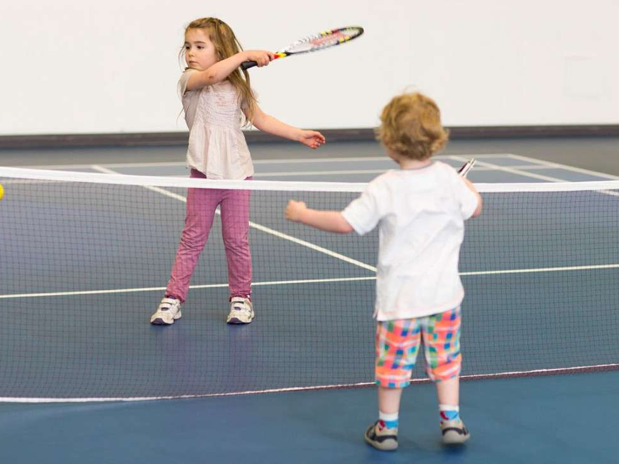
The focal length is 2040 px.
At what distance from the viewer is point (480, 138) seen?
3006 cm

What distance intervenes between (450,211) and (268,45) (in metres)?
21.8

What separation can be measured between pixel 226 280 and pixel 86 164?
11412 mm

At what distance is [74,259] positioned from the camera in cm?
1300

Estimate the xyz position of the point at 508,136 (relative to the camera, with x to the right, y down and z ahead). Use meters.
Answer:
(2.96, -1.42, 30.31)

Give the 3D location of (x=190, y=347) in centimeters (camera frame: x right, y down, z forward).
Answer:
(-54, 52, 920)

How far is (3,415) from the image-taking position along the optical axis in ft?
24.5

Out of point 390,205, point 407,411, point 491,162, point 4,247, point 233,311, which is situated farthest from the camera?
point 491,162

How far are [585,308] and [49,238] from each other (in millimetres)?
5144

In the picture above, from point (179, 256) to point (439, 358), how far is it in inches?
140

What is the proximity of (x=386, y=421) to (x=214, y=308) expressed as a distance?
12.8 ft

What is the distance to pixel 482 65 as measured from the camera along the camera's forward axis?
30002 millimetres

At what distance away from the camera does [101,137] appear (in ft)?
88.5

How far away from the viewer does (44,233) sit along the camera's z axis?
49.0ft

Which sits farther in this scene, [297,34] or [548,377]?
[297,34]

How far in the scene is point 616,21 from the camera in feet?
101

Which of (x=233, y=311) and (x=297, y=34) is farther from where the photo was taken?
(x=297, y=34)

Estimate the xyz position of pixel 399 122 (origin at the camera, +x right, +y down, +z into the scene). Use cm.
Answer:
(28, -34, 635)

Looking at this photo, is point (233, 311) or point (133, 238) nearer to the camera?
point (233, 311)

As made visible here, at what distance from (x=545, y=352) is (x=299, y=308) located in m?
1.87

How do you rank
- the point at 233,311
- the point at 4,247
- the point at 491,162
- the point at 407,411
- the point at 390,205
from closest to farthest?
the point at 390,205, the point at 407,411, the point at 233,311, the point at 4,247, the point at 491,162

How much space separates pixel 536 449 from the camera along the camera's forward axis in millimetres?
6858

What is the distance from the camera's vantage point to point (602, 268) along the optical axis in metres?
12.5
